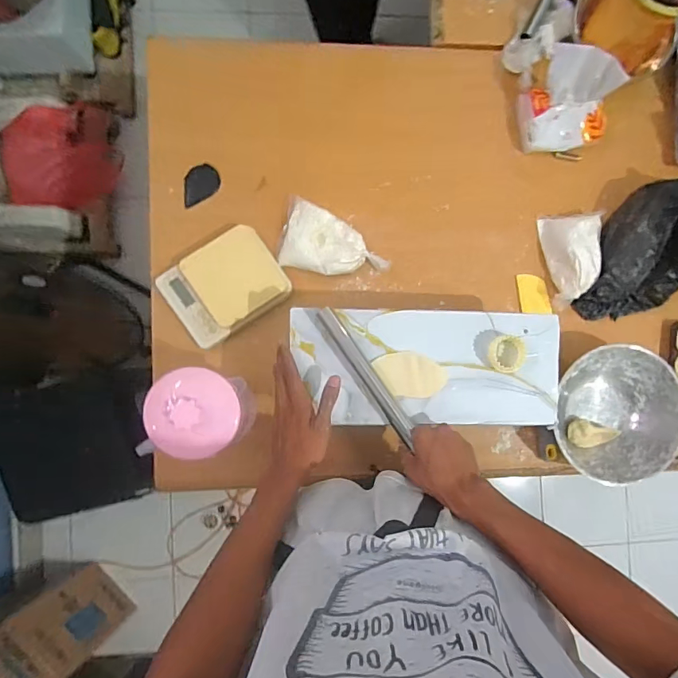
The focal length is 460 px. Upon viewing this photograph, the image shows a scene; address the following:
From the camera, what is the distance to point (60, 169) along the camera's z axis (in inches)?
58.00

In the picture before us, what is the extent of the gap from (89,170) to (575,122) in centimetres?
133.4

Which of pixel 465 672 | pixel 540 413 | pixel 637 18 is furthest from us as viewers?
pixel 637 18

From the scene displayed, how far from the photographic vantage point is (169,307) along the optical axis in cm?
78.7

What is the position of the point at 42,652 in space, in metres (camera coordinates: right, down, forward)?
(-0.683, 0.741, 1.105)

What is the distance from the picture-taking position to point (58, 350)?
1234mm

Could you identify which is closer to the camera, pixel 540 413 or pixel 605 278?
pixel 540 413

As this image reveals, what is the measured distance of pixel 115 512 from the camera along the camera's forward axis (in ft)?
5.07

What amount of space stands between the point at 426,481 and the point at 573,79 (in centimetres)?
63.7

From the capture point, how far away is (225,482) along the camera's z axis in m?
0.76

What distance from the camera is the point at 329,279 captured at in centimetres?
79.0

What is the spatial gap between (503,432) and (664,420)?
262 millimetres

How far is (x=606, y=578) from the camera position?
384 millimetres

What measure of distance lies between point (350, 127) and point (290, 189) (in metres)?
0.16

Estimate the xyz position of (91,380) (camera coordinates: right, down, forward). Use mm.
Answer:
(-620, 119, 1271)

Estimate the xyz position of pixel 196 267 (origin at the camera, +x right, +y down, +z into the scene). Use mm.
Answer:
(-215, -104, 773)

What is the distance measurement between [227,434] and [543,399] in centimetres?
43.6

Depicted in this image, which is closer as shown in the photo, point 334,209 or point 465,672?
point 465,672

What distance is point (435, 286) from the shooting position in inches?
30.55

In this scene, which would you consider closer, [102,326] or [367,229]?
[367,229]

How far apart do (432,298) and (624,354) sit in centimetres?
33.2

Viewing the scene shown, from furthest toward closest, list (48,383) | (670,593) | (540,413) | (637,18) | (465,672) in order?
(670,593) → (48,383) → (637,18) → (540,413) → (465,672)

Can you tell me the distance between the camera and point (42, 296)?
120.8cm
